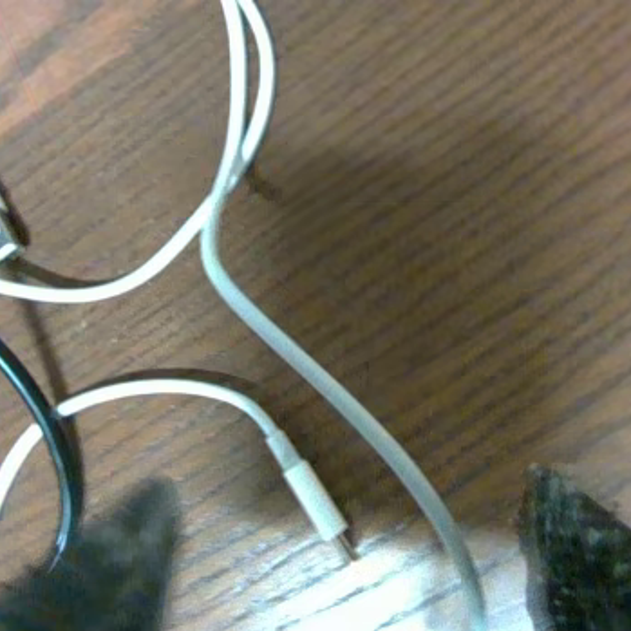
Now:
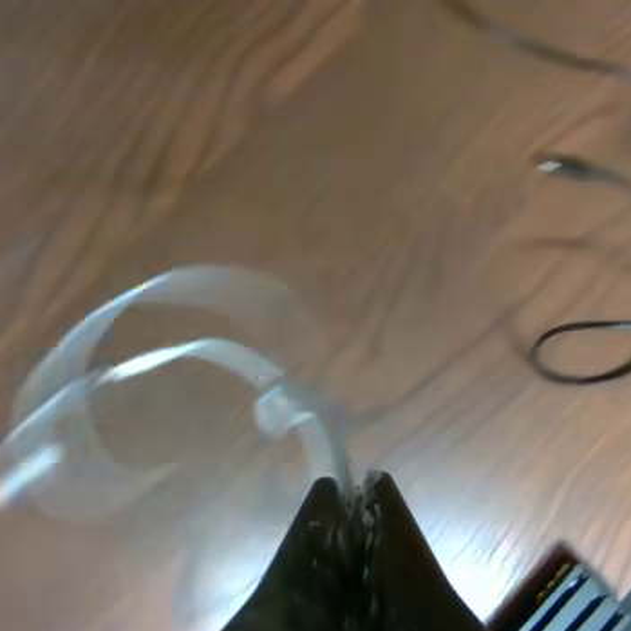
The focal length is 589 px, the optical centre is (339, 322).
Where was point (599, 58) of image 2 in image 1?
out of view
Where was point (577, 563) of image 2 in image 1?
out of view
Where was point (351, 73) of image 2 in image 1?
out of view
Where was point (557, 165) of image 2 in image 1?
out of view
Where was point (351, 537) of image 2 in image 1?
on the gripper
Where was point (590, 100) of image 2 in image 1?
out of view
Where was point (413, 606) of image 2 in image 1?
on the gripper
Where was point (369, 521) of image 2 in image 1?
on the gripper
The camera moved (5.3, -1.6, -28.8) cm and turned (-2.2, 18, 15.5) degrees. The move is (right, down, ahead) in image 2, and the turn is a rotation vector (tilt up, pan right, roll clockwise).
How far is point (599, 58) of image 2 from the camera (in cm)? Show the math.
In image 1: out of view, so can't triangulate
Depth ≈ 45.3 cm
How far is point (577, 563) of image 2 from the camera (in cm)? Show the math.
In image 1: out of view, so can't triangulate
Depth ≈ 42.5 cm
